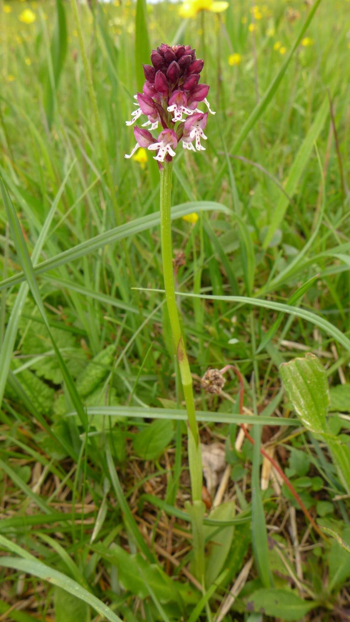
Question: narrower than 0.044 metres, the orchid flower spike at column 171, row 103? (Y/N)
Answer: Y.

Question: narrower than 0.02 metres, the small green leaf at column 218, row 542? (Y/N)
Answer: Y.

Question: How far is the small green leaf at column 218, row 542 from me, looking through this camera?
Answer: 0.18 metres.

